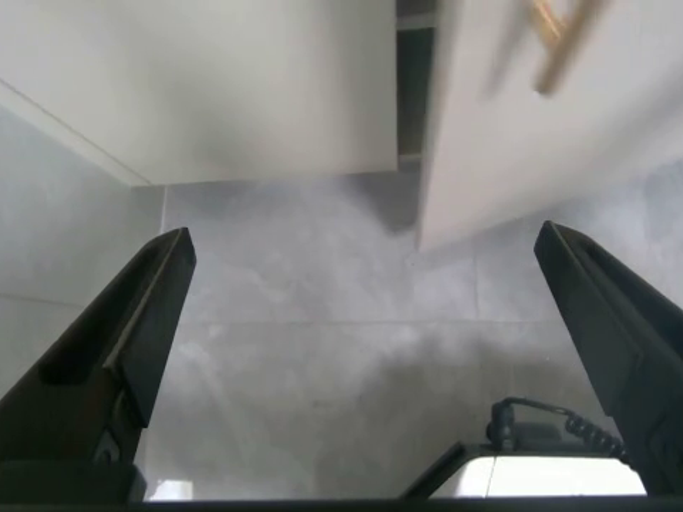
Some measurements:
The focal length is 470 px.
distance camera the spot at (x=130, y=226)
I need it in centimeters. 75.4 centimeters
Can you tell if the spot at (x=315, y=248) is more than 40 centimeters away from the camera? yep
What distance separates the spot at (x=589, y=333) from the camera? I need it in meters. 0.095 meters
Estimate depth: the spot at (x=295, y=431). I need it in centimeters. 75.8 centimeters
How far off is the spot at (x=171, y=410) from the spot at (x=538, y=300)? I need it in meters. 0.653 meters
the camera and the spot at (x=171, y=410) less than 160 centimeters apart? yep
